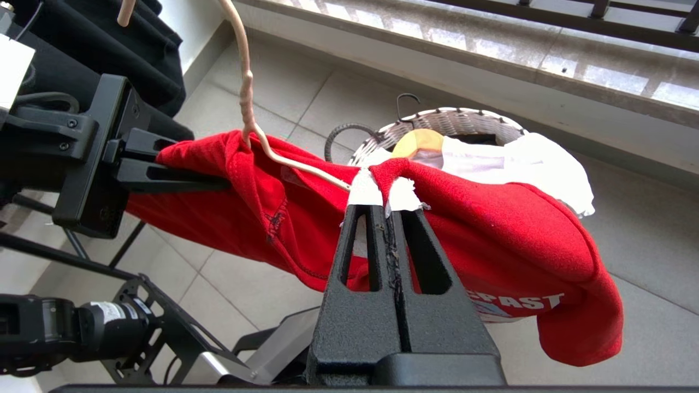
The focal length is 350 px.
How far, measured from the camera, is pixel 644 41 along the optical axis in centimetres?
59.8

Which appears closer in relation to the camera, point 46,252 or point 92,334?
point 92,334

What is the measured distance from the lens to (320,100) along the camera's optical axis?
4.059ft

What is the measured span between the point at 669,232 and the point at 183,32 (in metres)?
1.66

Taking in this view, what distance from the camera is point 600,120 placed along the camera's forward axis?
2.372 feet

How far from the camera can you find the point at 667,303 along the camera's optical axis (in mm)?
711

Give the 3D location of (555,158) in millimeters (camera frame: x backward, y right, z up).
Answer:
(-538, 313, 59)

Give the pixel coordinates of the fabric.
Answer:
(392, 168)

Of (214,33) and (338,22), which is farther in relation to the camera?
(214,33)

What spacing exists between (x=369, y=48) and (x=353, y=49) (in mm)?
83

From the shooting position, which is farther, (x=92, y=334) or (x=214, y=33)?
(x=214, y=33)

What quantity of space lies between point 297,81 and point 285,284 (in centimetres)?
73.8

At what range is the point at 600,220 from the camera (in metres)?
0.81

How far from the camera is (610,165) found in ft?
2.73

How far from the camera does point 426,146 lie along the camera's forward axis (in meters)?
0.66

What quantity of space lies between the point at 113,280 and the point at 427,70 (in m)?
1.34

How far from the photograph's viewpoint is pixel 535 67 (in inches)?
27.15

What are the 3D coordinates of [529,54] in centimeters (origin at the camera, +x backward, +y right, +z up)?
(-70.3, 35.7, 28.4)
